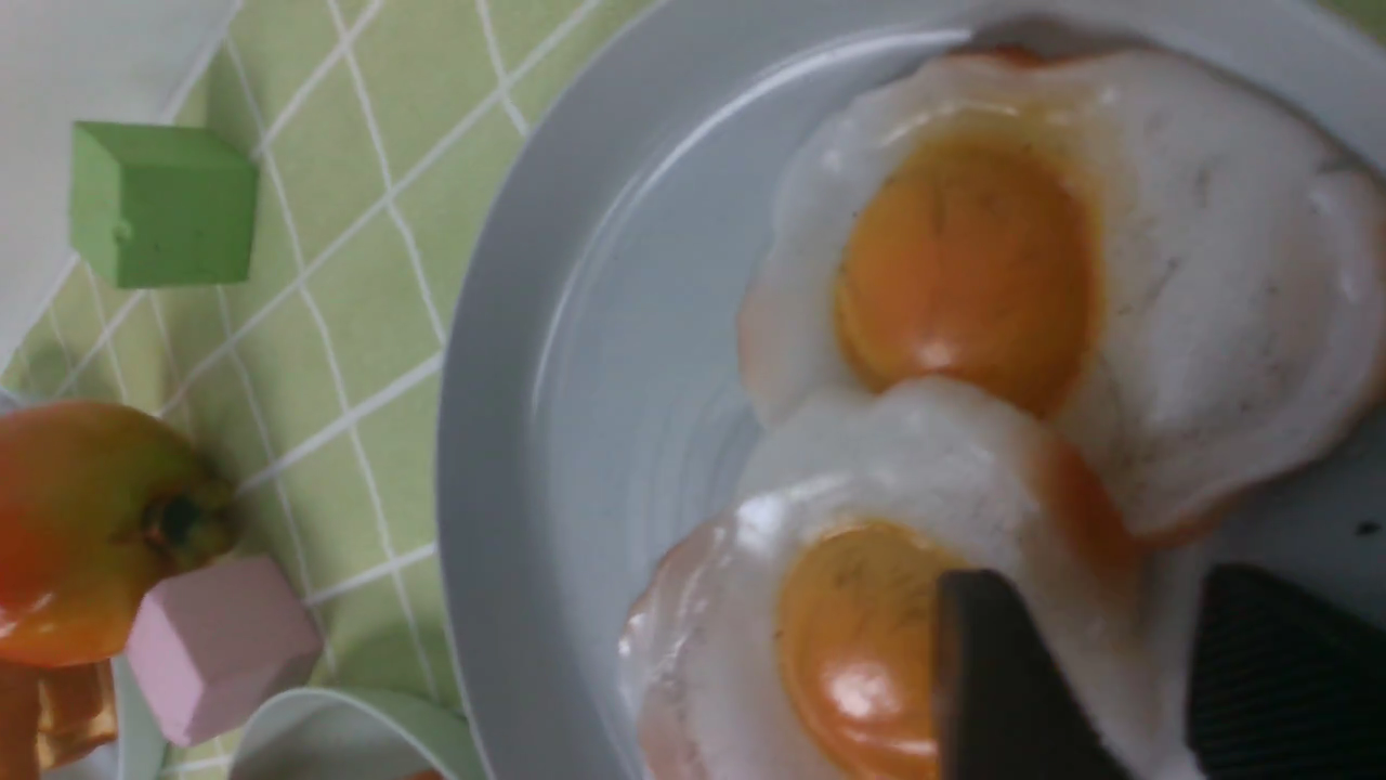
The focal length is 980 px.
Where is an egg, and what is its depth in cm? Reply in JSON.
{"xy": [1080, 234], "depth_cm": 11.9}
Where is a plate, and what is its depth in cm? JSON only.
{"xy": [599, 431], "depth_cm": 19.0}
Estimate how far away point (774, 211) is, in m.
0.155
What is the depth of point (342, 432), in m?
0.261
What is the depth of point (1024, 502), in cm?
12.1
